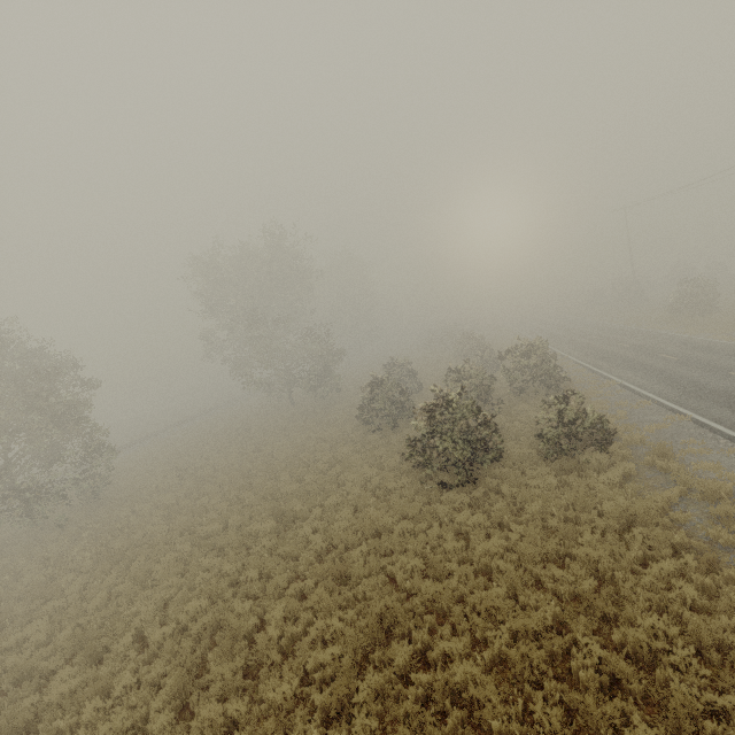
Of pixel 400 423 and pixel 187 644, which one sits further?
pixel 400 423

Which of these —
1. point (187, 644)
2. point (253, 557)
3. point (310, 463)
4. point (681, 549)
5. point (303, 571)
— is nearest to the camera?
point (681, 549)

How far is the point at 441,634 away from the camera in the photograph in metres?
8.09

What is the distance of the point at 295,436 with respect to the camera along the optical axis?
26422 mm

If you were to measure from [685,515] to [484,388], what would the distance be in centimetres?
1101

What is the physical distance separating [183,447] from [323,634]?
2858cm

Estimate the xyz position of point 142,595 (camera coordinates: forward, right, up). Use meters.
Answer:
(12.13, -7.41, -7.53)

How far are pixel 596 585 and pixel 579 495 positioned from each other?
10.9ft

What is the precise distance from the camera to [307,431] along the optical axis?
2784cm

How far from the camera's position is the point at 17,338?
20312 millimetres

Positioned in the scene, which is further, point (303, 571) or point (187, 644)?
point (303, 571)

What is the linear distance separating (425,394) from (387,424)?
566 centimetres

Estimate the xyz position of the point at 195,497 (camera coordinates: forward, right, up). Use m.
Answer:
(19.36, -9.04, -6.87)

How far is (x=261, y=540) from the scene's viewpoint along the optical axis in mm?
13891

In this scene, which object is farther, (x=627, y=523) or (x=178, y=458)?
(x=178, y=458)

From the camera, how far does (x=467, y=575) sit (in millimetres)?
9281

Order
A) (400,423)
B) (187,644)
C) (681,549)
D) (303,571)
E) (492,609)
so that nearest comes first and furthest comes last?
(492,609)
(681,549)
(187,644)
(303,571)
(400,423)

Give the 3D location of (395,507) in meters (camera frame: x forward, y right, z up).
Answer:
(13.16, 1.01, -5.00)

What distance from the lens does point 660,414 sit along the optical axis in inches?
608

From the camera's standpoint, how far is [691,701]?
545 cm

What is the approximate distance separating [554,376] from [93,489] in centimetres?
2772

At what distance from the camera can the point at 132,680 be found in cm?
870
